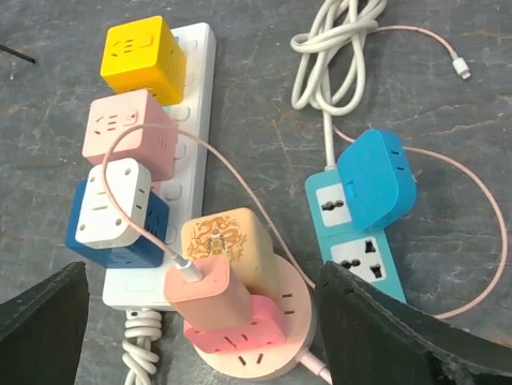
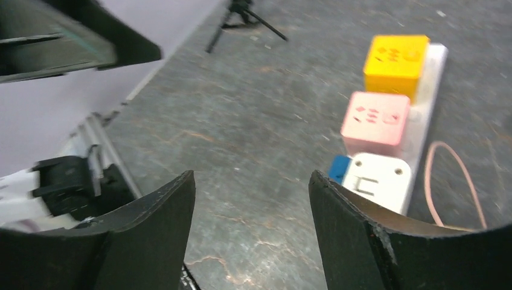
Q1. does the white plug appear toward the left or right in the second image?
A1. Right

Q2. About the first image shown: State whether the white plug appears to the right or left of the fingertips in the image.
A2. Left

